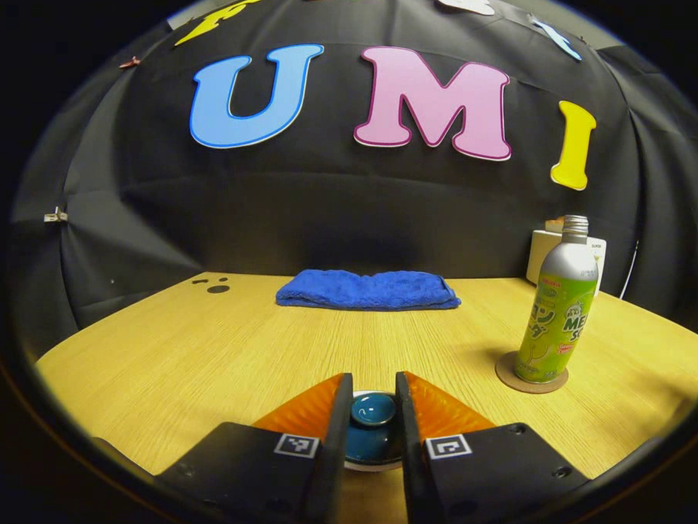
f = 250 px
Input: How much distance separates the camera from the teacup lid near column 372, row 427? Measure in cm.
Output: 9.9 cm
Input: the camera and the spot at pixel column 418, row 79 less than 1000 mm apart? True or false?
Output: true
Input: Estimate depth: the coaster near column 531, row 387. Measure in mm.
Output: 171 mm
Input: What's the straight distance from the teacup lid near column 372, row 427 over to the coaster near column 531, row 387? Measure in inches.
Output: 7.6 in
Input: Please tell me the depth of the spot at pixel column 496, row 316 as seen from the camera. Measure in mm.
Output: 369 mm
